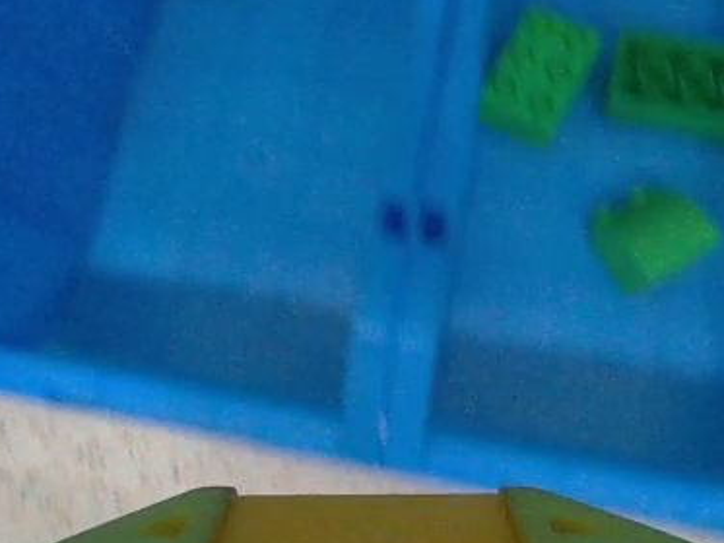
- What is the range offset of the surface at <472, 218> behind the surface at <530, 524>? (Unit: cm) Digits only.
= 22.9
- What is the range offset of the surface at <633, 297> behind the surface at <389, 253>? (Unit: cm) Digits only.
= 10.0
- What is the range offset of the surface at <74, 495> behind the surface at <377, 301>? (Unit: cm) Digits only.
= 10.7
